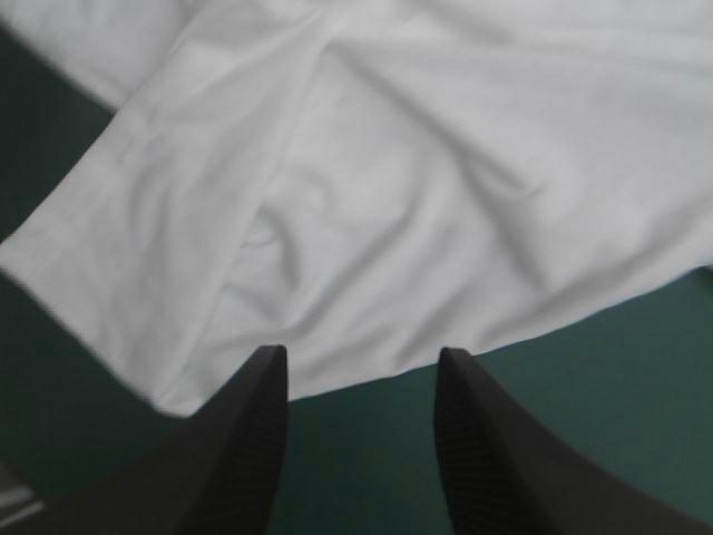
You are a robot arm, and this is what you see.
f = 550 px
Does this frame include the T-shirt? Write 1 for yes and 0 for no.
1
